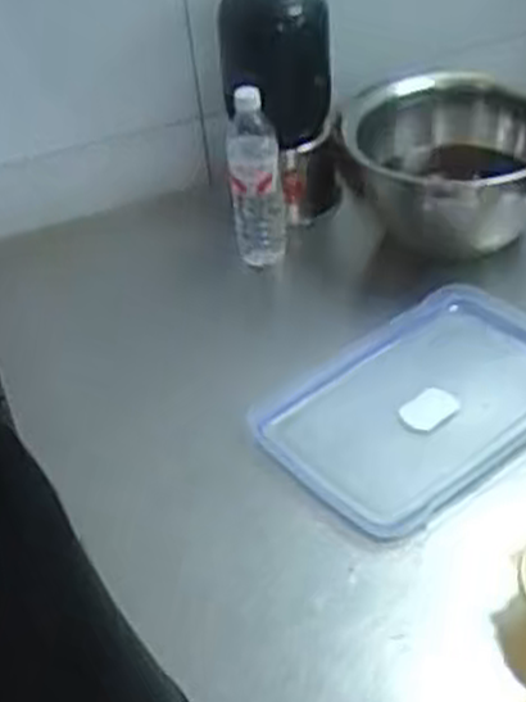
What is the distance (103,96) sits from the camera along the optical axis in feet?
5.215

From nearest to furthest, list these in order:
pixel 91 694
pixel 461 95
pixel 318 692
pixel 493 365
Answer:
pixel 91 694, pixel 318 692, pixel 493 365, pixel 461 95

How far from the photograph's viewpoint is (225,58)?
145.9 cm

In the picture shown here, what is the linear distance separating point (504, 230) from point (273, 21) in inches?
15.58

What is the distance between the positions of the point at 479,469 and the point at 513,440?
0.181 feet

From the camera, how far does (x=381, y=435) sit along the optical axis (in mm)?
1156

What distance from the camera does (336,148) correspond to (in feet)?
4.936

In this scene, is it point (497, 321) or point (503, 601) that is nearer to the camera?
point (503, 601)

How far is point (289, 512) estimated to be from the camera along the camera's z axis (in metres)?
1.036

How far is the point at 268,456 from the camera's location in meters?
1.109

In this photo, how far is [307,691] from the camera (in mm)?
871

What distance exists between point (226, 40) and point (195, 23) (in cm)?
4.5

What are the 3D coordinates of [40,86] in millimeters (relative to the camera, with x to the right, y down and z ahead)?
(-325, -382, 1603)

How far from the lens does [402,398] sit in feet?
3.849

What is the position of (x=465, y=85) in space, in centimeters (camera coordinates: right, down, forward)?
(26.9, -34.7, 140.7)

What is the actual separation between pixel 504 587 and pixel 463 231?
20.11 inches

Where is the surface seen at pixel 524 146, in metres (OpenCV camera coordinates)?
(0.354, -0.272, 1.420)

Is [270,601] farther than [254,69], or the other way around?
[254,69]

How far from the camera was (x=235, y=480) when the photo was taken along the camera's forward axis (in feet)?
3.608

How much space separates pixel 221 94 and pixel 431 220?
14.99 inches

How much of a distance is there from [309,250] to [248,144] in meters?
0.229

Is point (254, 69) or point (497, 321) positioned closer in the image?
point (497, 321)

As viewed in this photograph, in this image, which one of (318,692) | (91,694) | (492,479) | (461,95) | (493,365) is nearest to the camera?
(91,694)
